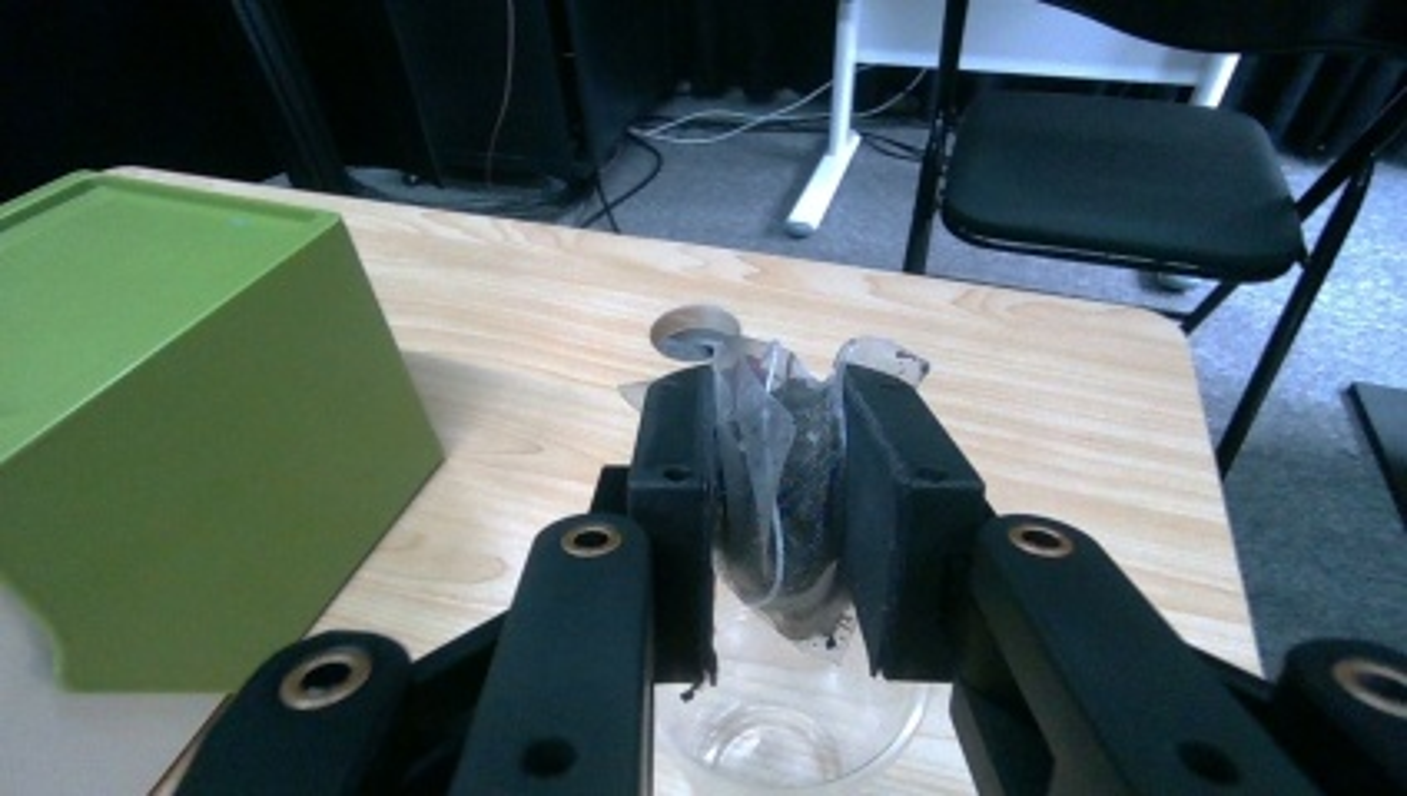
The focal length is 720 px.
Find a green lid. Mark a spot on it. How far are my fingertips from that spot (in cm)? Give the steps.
Where the fingertips would meet: pixel (758, 452), depth ~ 11.2 cm
Green lid: pixel (184, 416), depth ~ 20.9 cm
Ahead = object depth - fingertip depth = 20.9 - 11.2 = 9.7 cm
Right of the fingertips ~ -16.0 cm
Down from the fingertips ~ -0.3 cm
Distance = sqrt(ahead**2 + right**2 + down**2) = sqrt(9.7**2 + (-16.0)**2 + (-0.3)**2) = 18.7 cm
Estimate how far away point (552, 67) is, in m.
1.493
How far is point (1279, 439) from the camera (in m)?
1.135
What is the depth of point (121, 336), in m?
0.211
